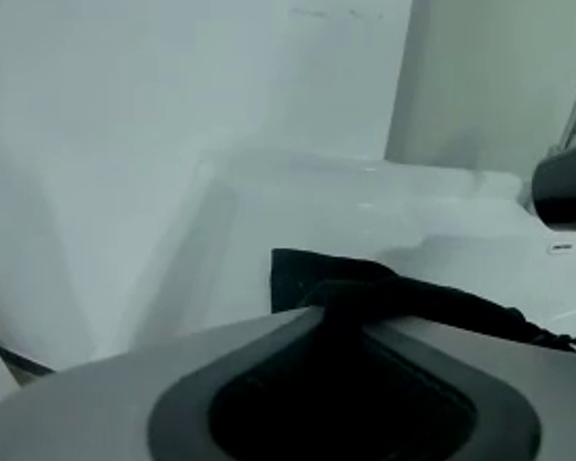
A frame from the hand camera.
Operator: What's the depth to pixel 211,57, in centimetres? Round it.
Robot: 36 centimetres
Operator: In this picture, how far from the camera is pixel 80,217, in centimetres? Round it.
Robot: 51 centimetres
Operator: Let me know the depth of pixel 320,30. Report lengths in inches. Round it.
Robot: 13 inches
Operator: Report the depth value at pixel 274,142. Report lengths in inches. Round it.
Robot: 16 inches
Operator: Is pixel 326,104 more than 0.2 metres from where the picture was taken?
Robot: yes
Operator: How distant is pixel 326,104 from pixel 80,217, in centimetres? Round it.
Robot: 45 centimetres
